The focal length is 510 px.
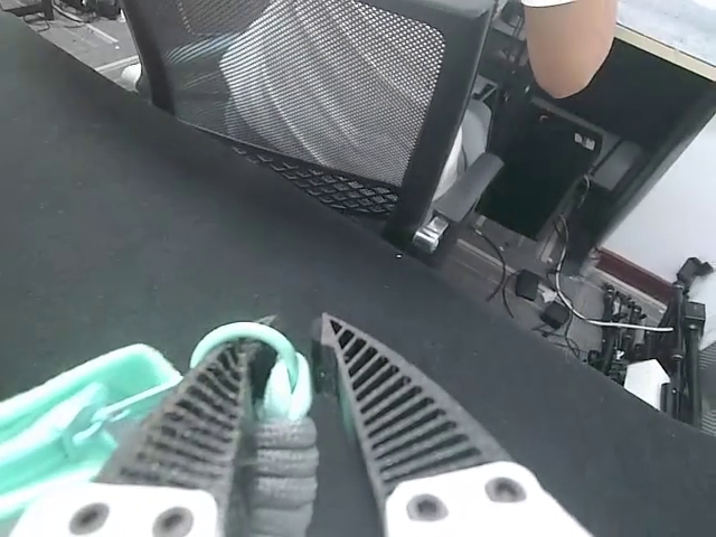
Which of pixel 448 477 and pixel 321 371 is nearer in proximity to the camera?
pixel 448 477

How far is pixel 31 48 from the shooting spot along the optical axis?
18.85 inches

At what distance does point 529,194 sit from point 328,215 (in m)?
1.120

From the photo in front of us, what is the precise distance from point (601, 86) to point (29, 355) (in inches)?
50.93

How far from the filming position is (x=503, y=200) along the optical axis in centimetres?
144.5

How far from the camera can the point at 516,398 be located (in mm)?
335

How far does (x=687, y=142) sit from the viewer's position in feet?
3.897

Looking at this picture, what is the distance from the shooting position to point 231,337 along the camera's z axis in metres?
0.122

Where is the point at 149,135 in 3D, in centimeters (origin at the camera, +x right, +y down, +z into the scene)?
(-17.1, -10.6, 43.0)

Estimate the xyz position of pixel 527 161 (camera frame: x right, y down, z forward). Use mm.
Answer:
(464, -265, 1348)

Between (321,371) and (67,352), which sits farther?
(67,352)

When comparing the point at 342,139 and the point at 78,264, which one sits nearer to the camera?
the point at 78,264

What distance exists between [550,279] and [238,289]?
1.160m

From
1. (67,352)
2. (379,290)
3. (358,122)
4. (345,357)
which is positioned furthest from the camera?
(358,122)

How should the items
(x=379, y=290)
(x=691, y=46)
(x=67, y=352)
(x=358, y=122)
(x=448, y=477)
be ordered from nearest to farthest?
(x=448, y=477)
(x=67, y=352)
(x=379, y=290)
(x=358, y=122)
(x=691, y=46)

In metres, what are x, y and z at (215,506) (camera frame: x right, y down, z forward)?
(-0.020, 0.036, 0.075)

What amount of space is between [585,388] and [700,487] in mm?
88

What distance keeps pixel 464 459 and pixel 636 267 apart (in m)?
1.444

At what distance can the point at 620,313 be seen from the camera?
1.251 metres

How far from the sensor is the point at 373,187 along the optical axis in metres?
0.583

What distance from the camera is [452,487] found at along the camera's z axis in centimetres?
7.9

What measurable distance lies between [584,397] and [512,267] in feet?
3.397

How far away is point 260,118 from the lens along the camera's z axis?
603 millimetres
